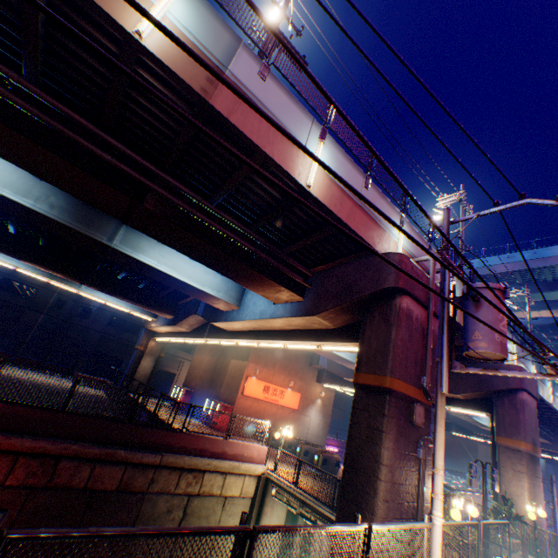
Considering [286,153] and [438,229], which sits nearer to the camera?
[438,229]

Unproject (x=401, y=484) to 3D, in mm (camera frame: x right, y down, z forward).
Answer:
(3420, 5732, 7789)

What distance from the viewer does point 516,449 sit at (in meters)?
15.7

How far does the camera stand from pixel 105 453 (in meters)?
10.9

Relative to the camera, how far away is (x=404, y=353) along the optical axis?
29.0 ft

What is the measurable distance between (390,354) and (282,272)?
17.0 ft

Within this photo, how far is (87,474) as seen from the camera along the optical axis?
10562 millimetres

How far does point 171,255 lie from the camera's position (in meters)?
14.3

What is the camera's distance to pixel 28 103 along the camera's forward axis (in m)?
7.16

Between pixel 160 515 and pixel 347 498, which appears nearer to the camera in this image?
pixel 347 498

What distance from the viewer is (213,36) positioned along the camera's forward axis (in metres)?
6.84

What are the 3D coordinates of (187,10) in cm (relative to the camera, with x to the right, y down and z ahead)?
(-213, -621, 646)

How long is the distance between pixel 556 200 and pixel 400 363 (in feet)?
18.2

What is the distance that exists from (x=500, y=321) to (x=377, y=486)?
17.3ft

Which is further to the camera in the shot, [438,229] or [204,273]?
[204,273]

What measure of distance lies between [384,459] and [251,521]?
34.7ft

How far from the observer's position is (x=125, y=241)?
1310 cm

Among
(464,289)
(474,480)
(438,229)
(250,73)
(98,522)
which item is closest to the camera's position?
(438,229)

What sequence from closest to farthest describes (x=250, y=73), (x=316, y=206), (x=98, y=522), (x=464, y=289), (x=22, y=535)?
(x=22, y=535) < (x=464, y=289) < (x=250, y=73) < (x=316, y=206) < (x=98, y=522)

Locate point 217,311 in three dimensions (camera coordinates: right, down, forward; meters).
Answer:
(-4.07, 2.16, 18.47)

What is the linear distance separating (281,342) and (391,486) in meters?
8.17

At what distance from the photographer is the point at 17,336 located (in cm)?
3362

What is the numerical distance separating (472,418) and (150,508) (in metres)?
38.5
